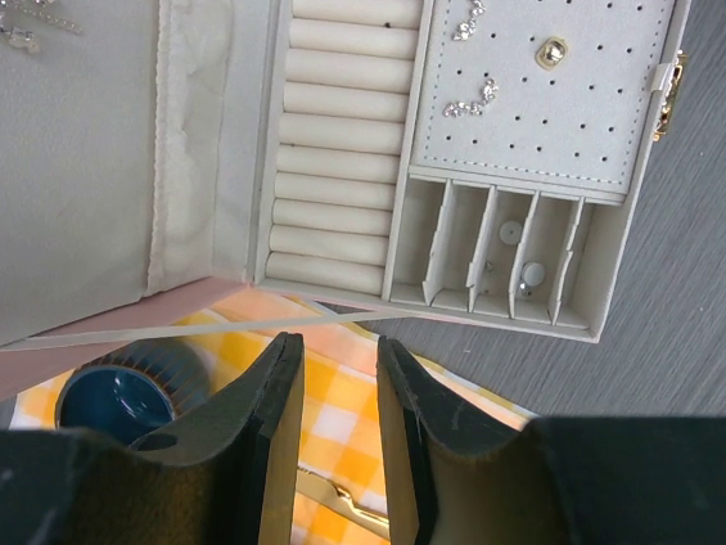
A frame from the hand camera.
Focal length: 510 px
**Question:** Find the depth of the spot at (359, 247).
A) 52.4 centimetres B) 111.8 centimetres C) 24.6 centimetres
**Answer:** C) 24.6 centimetres

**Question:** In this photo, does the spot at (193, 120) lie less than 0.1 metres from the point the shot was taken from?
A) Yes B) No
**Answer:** B) No

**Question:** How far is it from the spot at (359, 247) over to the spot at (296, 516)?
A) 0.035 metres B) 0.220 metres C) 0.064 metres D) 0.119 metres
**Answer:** B) 0.220 metres

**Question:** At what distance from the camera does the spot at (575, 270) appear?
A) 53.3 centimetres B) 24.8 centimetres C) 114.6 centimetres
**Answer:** B) 24.8 centimetres

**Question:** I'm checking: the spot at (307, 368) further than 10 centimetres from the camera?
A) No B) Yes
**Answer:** B) Yes

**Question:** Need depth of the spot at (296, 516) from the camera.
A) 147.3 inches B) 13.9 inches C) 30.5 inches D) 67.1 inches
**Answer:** B) 13.9 inches

